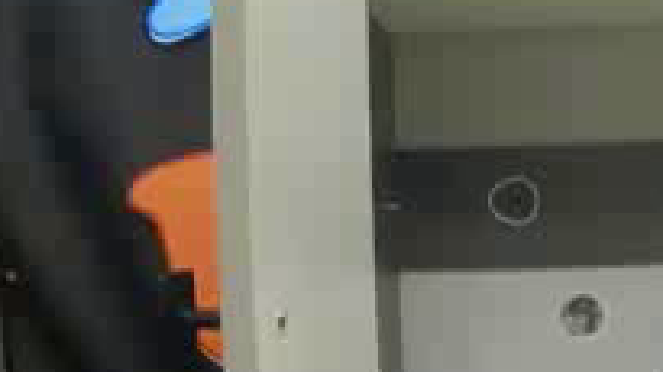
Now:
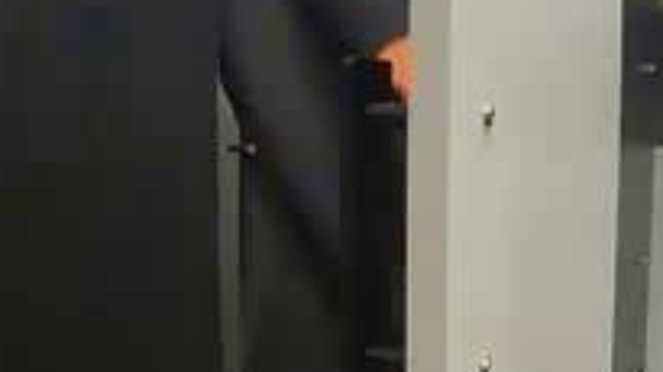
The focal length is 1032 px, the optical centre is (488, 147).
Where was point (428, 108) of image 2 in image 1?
[241, 313]
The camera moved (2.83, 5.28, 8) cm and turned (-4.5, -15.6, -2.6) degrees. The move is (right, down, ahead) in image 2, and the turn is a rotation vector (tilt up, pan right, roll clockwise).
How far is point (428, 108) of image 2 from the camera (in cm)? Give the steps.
Same point in image 1: (241, 313)
Lens distortion: too large to triangulate
Estimated depth ~ 31.5 cm
